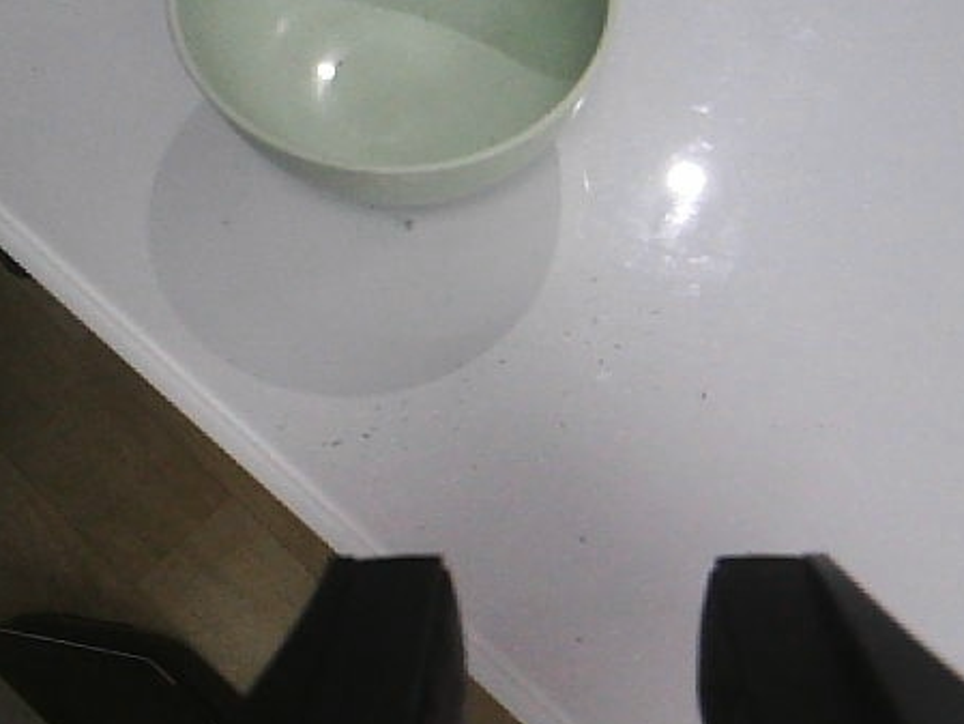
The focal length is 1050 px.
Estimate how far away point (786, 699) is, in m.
0.091
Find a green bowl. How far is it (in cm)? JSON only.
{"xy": [393, 20], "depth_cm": 37.4}
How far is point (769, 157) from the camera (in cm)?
37.9
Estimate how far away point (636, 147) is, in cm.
37.6
